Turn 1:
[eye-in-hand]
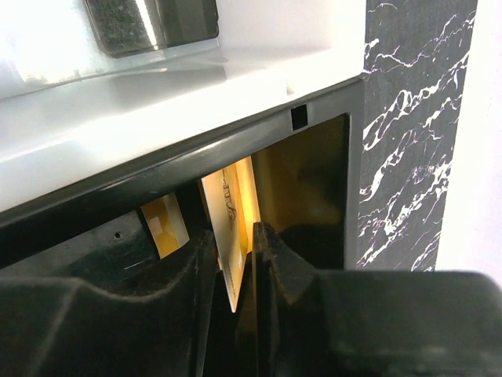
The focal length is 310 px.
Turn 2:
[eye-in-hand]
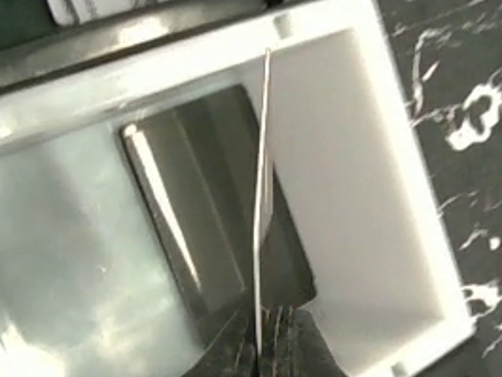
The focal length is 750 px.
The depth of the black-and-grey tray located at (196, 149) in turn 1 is 77 millimeters.
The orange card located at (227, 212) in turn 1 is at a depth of 146 millimeters.
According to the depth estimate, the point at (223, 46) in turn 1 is 146 millimeters from the camera.
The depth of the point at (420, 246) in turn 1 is 441 millimeters.
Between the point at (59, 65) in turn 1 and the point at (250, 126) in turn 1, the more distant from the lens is the point at (59, 65) in turn 1.
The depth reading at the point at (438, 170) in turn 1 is 392 millimeters.
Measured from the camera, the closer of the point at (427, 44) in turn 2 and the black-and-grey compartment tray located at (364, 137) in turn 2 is the black-and-grey compartment tray located at (364, 137) in turn 2.
